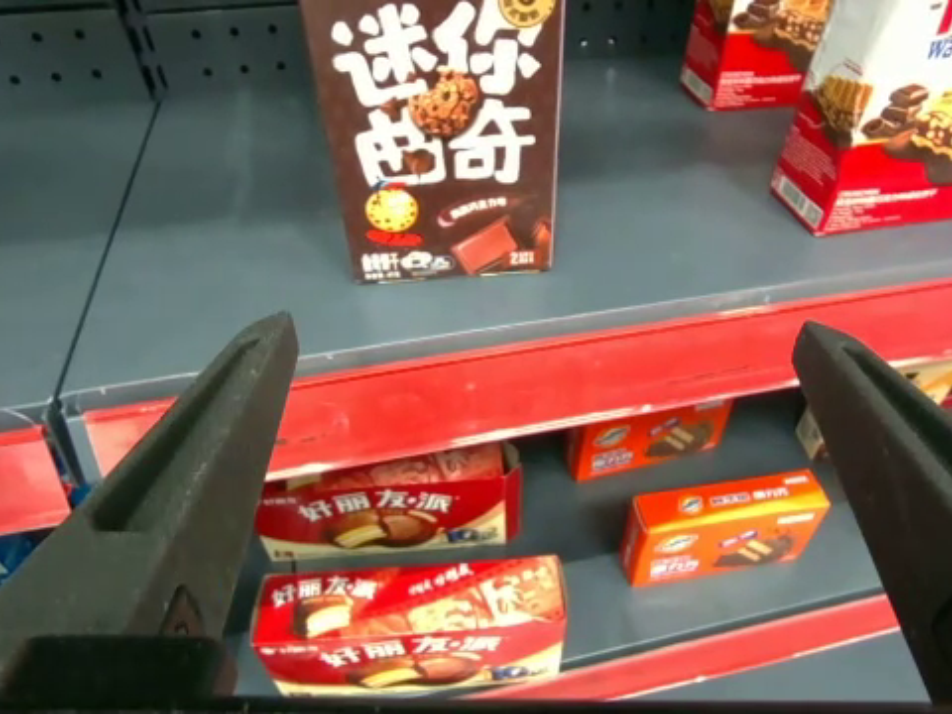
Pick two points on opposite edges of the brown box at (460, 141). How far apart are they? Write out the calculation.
True size ≈ 8.7 cm
Edge pixels: (330, 141), (556, 141)
Size in the image = 556 − 330 = 226 px
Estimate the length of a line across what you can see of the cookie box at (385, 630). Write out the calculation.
True size ≈ 23.4 cm
Edge pixels: (252, 640), (565, 618)
Size in the image = √((565 − 252)² + (640 − 618)²) = 314 px
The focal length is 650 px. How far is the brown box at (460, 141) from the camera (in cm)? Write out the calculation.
Distance = focal length × true size ÷ size in the image = 650 × 8.7 ÷ 226 = 25.0 cm
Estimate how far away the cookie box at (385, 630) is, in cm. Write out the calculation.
Distance = focal length × true size ÷ size in the image = 650 × 23.4 ÷ 314 = 48.4 cm
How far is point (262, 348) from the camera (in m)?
0.107
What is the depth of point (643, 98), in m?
0.439
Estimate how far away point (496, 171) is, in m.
0.261
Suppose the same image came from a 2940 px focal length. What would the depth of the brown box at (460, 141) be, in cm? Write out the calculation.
Distance = focal length × true size ÷ size in the image = 2940 × 8.7 ÷ 226 = 113.2 cm
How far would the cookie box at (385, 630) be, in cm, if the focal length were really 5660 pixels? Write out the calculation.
Distance = focal length × true size ÷ size in the image = 5660 × 23.4 ÷ 314 = 421.8 cm
